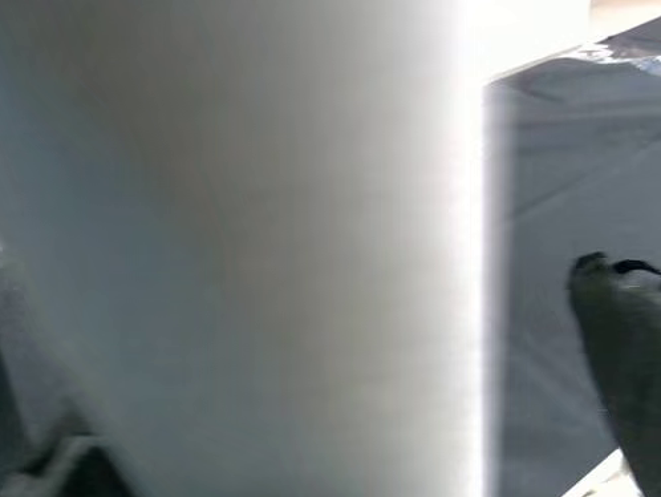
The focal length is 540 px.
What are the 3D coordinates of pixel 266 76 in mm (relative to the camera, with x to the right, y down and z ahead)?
(-5, -13, 42)

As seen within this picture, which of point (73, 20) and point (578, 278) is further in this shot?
point (578, 278)

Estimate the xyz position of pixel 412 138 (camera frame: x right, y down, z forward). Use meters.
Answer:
(0.007, -0.010, 0.047)

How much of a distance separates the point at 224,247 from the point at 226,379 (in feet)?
0.043

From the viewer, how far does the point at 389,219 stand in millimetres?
48

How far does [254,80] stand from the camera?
4.2cm

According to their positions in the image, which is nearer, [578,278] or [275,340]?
[275,340]

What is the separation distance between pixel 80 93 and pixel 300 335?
2.7 cm

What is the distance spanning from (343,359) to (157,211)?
21 mm

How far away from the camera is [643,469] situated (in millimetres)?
71

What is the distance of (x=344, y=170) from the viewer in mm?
44

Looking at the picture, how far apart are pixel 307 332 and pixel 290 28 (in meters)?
0.025

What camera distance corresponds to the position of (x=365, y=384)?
5.0 centimetres

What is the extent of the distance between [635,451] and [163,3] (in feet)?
0.257

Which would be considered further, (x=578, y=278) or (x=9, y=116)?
(x=578, y=278)

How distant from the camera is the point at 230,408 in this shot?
0.052 m

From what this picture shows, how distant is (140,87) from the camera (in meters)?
0.044

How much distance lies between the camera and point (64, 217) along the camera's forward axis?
0.166 feet

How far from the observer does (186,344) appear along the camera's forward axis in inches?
1.97

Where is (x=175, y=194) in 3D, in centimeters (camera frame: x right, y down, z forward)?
(-1.3, -0.5, 4.6)
